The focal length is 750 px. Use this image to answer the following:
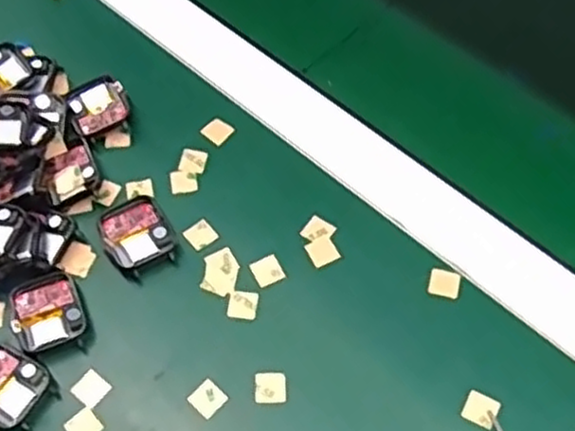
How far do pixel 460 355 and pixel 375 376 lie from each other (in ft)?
0.153

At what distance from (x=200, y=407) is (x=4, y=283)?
13.1 cm

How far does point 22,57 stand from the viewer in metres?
0.488

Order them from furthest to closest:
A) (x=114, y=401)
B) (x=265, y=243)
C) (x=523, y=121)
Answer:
(x=523, y=121) → (x=265, y=243) → (x=114, y=401)

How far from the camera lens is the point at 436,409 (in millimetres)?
381

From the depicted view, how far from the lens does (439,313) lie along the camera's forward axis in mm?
409

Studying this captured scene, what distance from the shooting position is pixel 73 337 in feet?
1.293

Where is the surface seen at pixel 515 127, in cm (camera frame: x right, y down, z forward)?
(13.9, -5.3, 47.2)

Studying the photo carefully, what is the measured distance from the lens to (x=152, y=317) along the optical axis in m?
0.407

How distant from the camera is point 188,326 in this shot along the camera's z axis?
40.4cm

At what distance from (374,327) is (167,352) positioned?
0.368 ft

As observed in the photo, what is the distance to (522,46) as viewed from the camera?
0.718m

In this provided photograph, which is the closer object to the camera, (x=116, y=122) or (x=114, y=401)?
(x=114, y=401)

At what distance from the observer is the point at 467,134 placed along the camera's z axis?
1.584 feet

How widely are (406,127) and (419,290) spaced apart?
126 mm

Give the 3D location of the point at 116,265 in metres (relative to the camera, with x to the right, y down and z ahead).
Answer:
(-0.097, 0.028, 0.416)

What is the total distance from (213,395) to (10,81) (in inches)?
9.61

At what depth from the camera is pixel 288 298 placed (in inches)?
16.33

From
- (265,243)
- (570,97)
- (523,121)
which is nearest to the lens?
(265,243)

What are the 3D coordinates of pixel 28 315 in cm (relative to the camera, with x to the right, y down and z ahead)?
(-14.1, 5.5, 39.8)

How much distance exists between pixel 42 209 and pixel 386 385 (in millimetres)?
218

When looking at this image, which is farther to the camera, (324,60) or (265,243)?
(324,60)

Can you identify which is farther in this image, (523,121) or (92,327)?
(523,121)
